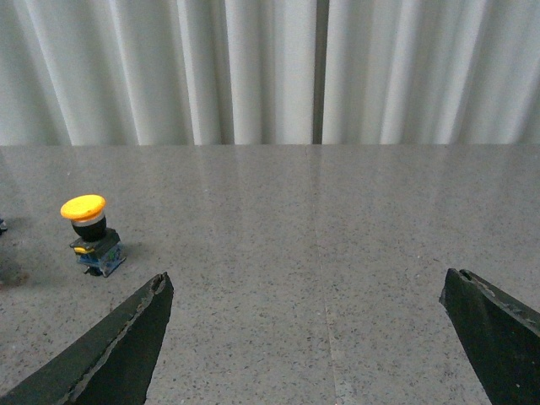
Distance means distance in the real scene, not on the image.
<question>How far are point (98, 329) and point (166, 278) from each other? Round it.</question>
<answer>About 3 cm.</answer>
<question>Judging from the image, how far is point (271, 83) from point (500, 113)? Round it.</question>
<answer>About 46 cm.</answer>
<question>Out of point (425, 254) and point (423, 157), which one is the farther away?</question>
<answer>Point (423, 157).</answer>
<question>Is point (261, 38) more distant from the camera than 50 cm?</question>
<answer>Yes.</answer>
